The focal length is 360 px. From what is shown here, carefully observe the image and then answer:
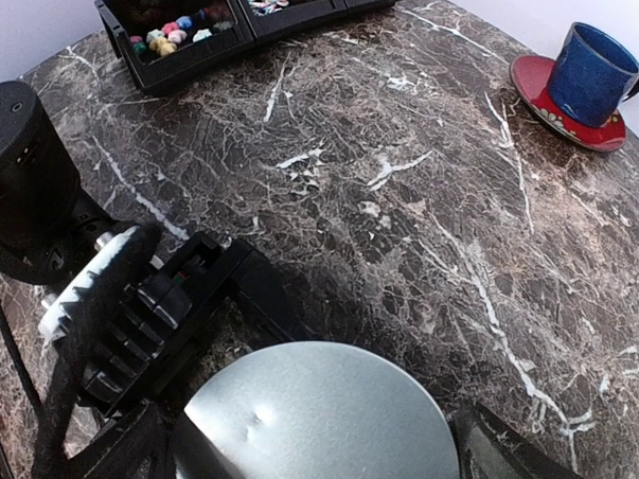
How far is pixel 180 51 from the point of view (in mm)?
292

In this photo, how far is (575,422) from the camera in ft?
0.601

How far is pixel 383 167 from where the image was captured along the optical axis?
0.917ft

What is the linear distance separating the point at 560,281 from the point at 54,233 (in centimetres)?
32.6

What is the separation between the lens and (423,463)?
0.278 ft

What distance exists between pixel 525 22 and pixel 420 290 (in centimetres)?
44.4

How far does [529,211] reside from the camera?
264 mm

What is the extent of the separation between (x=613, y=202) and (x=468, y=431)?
32.2cm

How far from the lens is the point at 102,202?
0.851ft

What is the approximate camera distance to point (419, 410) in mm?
93

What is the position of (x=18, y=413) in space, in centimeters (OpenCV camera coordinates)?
(-21.2, 12.4, 17.4)

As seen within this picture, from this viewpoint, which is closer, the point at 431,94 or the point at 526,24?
the point at 431,94

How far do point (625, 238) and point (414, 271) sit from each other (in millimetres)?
222

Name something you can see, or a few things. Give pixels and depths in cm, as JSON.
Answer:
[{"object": "table", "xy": [403, 198], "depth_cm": 26.6}, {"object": "tray", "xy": [170, 69], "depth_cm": 29.2}]

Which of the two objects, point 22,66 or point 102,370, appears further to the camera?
point 22,66

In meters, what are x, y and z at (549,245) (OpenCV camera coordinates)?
(0.182, 0.004, 0.249)

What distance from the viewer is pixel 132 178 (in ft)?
0.892

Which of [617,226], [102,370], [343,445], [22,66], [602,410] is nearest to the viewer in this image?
[102,370]
